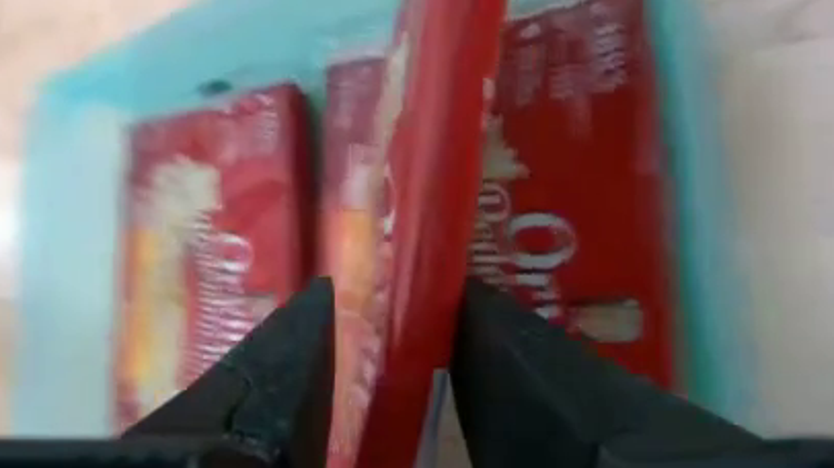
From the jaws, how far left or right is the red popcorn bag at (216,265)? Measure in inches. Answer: My estimate is 1.9 in left.
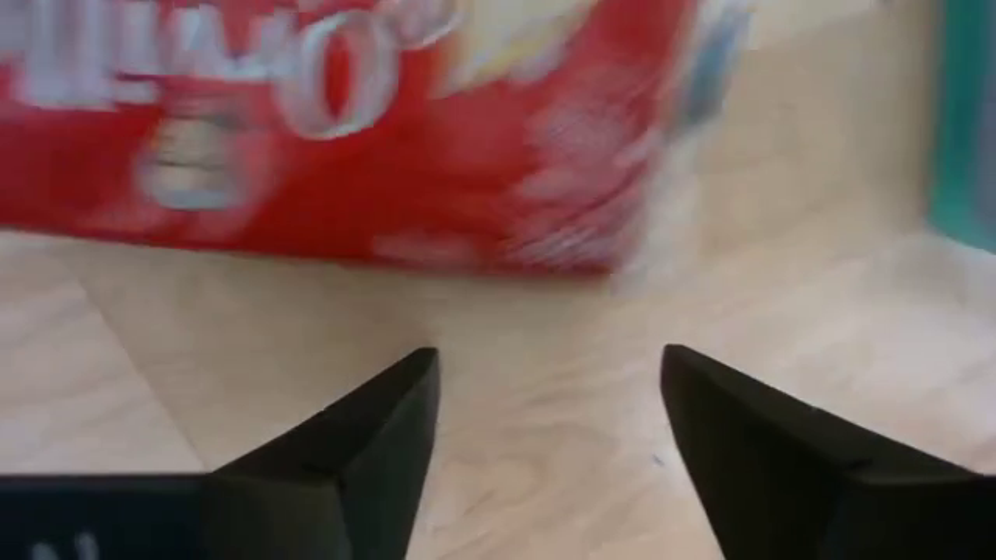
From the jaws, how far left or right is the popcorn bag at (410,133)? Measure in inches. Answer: My estimate is 1.0 in left.
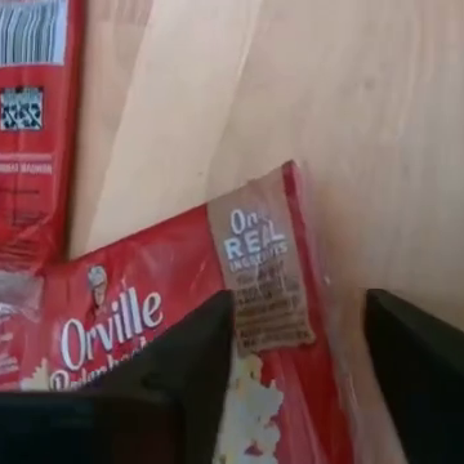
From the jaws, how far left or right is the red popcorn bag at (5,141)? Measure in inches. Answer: My estimate is 4.2 in left.
